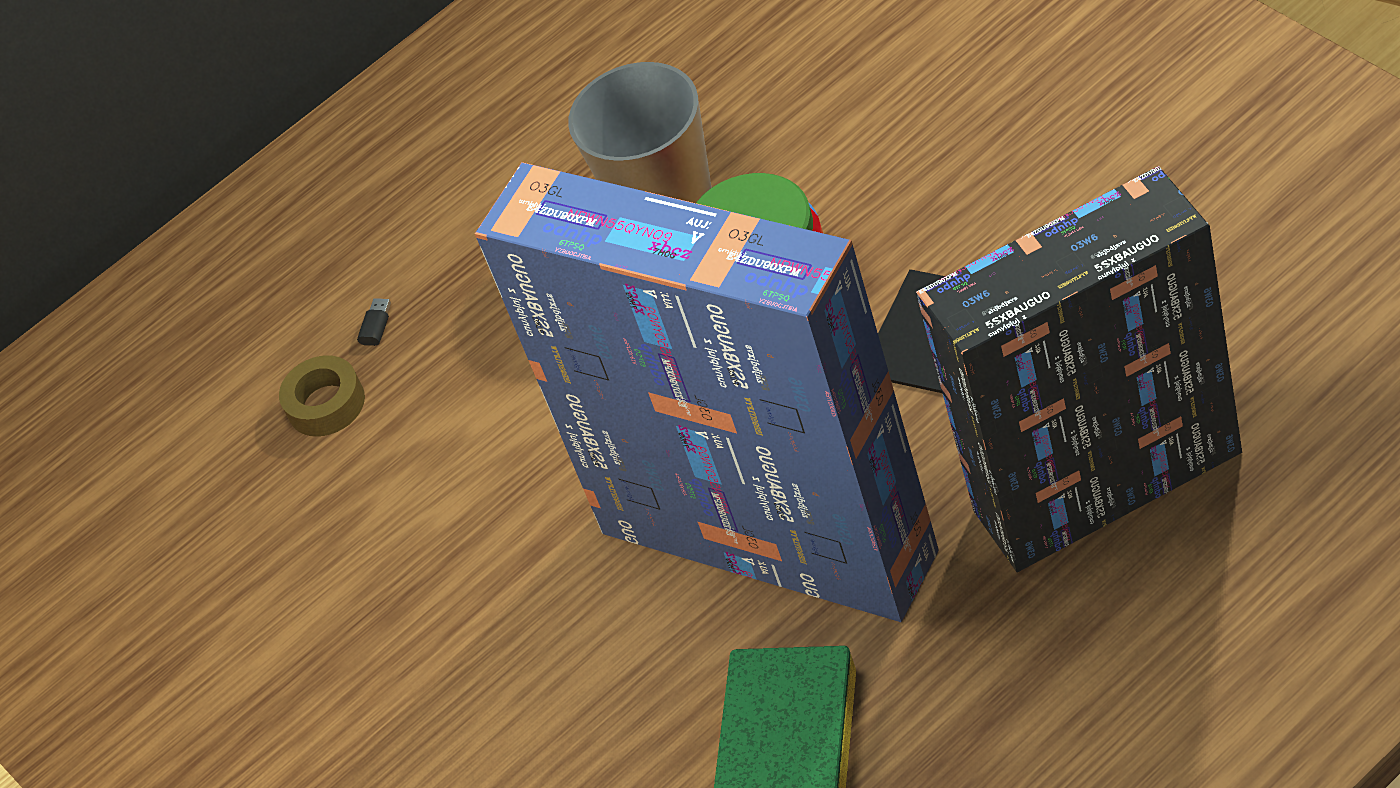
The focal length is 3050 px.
The plug seen at (374, 323) appears at a camera distance of 2.08 meters.
The box seen at (715, 385) appears at a camera distance of 1.72 meters.
The cup seen at (641, 126) appears at a camera distance of 2.07 meters.
The point at (1152, 363) appears at a camera distance of 1.76 meters.
The point at (1217, 221) appears at a camera distance of 1.98 meters.
